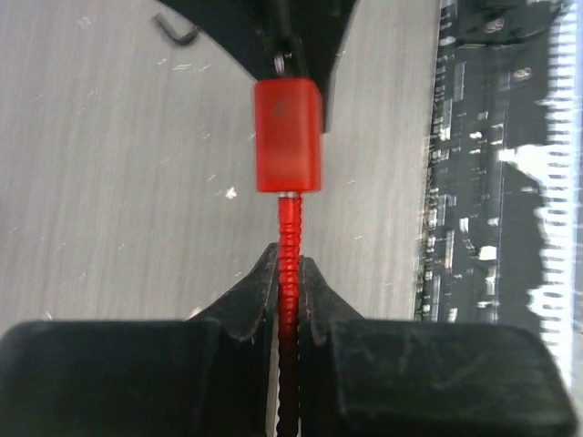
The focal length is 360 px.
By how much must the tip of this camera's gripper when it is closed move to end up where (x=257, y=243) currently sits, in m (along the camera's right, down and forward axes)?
(-0.033, 0.007, 0.214)

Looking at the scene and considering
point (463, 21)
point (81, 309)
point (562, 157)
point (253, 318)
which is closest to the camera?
point (253, 318)

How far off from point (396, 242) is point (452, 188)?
0.08 metres

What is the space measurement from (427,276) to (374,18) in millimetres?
270

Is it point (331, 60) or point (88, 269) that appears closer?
point (331, 60)

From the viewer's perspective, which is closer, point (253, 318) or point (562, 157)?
point (253, 318)

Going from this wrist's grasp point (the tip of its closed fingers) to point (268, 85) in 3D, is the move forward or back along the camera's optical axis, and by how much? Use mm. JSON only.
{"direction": "back", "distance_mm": 49}

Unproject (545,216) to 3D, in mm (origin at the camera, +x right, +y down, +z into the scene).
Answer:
(237, -4, 330)

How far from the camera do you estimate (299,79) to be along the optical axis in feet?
0.33

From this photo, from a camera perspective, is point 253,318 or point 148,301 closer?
point 253,318

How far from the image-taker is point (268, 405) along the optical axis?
7.3cm

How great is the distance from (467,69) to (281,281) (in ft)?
1.14

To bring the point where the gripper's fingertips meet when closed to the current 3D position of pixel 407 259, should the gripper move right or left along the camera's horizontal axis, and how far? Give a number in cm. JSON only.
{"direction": "right", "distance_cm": 11.4}

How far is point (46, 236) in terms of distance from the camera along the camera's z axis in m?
0.39

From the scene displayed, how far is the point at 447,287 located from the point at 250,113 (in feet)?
0.86

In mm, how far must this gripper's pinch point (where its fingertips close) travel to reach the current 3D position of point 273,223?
215

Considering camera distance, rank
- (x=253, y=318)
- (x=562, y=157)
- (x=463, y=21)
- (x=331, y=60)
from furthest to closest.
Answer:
1. (x=463, y=21)
2. (x=562, y=157)
3. (x=331, y=60)
4. (x=253, y=318)

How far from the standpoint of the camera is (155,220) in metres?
0.38

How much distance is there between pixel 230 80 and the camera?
1.259 feet

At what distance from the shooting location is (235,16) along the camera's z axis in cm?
8.9

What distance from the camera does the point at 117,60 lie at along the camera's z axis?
40.3 cm

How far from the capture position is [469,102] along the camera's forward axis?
351 millimetres

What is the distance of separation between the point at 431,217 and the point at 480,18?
0.21m

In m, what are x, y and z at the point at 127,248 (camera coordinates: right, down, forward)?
(-0.175, 0.031, 0.379)

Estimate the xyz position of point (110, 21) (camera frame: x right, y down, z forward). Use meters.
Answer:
(-0.209, -0.230, 0.408)

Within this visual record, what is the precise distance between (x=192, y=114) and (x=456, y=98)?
0.27m

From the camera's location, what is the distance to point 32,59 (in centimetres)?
41.6
